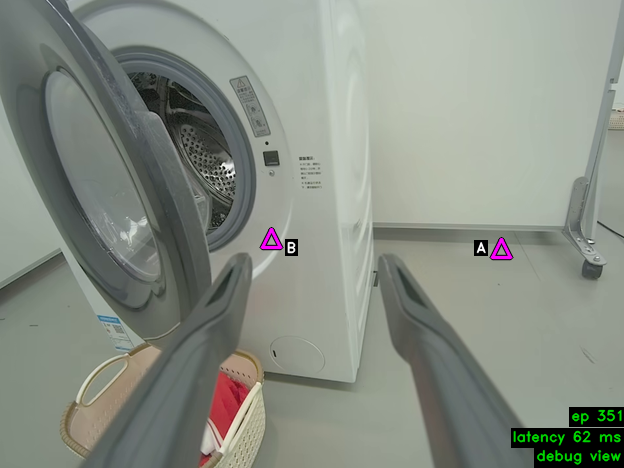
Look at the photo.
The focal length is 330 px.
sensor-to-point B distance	52 centimetres
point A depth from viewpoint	105 centimetres
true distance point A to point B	85 centimetres
